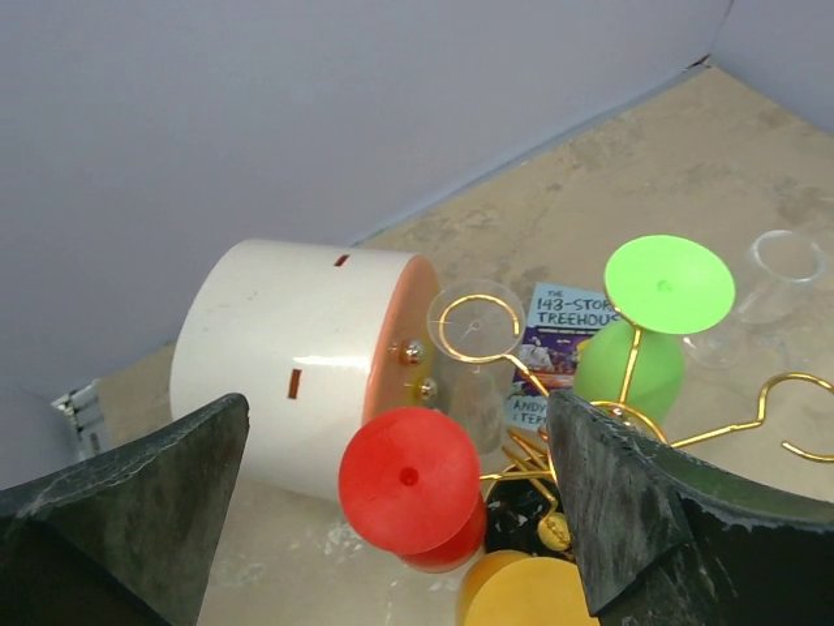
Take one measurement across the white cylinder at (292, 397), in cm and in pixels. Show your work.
Physical span: about 20.4 cm
Edges: (272, 482), (330, 247)
Span in the image = sqrt((330 - 272)^2 + (482 - 247)^2) = 242 px
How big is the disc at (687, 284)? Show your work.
Physical span: about 7.5 cm
Edges: (606, 284), (734, 284)
Span in the image = 734 - 606 = 128 px
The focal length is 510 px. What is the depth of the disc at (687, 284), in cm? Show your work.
Distance from the camera = focal length * physical span / span in the image = 510 * 7.5 / 128 = 29.9 cm
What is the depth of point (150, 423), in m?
0.642
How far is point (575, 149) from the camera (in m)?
0.806
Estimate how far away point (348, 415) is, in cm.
36.1
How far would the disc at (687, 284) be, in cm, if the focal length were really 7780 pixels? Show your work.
Distance from the camera = focal length * physical span / span in the image = 7780 * 7.5 / 128 = 455.9 cm
